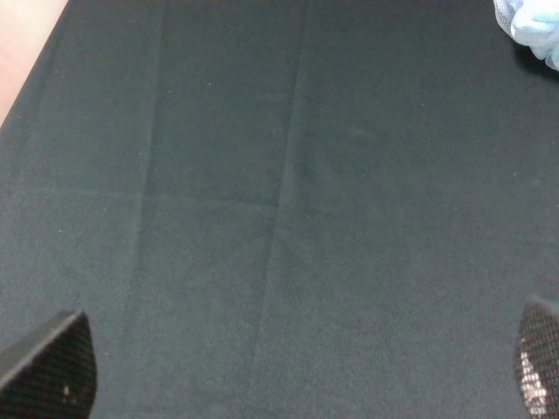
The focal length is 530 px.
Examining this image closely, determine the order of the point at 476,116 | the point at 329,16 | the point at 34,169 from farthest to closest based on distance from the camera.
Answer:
1. the point at 329,16
2. the point at 476,116
3. the point at 34,169

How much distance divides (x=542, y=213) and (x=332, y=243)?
16.2 cm

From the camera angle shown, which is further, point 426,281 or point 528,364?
point 426,281

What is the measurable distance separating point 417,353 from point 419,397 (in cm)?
2.7

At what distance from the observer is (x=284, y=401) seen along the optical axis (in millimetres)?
328

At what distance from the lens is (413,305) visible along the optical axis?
1.188 feet

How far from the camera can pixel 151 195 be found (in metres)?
0.399

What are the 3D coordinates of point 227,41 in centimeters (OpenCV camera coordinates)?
(-4.6, -15.0, 48.5)

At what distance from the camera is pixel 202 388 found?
331mm

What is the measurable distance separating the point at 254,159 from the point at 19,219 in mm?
177

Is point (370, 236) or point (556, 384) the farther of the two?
point (370, 236)

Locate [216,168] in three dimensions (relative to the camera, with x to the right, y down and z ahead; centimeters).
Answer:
(-4.9, -2.9, 41.3)

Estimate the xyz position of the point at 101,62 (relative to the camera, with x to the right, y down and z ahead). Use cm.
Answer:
(-15.4, -12.6, 46.6)

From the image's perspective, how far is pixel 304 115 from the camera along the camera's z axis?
0.443 m

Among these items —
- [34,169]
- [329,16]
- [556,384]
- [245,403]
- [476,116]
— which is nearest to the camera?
[556,384]

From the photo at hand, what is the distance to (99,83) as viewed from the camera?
454 millimetres

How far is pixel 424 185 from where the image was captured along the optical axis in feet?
1.353

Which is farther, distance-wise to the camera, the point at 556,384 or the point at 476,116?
the point at 476,116

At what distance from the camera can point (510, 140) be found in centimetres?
43.8

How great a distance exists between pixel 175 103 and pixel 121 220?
116 millimetres

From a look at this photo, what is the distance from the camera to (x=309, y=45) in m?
0.485

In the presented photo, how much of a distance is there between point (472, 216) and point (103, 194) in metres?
0.276

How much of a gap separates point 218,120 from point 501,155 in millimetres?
230
